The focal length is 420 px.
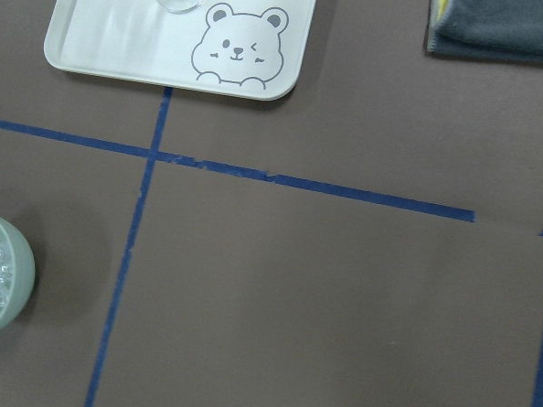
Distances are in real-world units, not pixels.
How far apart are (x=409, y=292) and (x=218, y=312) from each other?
0.181 m

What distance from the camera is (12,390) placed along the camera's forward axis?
45.6 centimetres

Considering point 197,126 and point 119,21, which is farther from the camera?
point 119,21

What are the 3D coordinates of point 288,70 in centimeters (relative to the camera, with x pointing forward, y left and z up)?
(42.7, -1.7, 13.5)

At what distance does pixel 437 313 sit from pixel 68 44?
494mm

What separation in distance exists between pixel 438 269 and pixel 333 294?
0.096m

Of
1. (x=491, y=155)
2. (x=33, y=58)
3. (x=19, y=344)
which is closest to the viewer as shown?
(x=491, y=155)

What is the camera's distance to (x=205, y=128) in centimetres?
44.4

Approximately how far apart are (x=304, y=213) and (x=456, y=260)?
141 millimetres

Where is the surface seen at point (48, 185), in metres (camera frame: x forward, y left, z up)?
(0.480, 0.251, 0.021)

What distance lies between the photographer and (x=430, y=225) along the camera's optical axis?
378 millimetres

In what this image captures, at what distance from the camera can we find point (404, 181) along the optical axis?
38.9cm

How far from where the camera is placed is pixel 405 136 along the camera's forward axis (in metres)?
0.394

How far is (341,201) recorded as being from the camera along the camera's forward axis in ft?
1.313

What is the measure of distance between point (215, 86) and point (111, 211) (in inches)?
6.86

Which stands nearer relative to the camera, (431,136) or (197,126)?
(431,136)

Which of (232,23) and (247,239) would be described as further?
(232,23)

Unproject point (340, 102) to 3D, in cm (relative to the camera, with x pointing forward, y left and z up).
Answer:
(41.2, -6.8, 9.9)

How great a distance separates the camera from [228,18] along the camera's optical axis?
0.452 m

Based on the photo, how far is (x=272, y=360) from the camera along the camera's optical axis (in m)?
0.396

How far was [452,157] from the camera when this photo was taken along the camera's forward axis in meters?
0.381

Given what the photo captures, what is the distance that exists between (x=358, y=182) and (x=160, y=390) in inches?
11.03

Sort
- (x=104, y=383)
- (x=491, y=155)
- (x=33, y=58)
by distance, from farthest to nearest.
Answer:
(x=33, y=58) → (x=104, y=383) → (x=491, y=155)
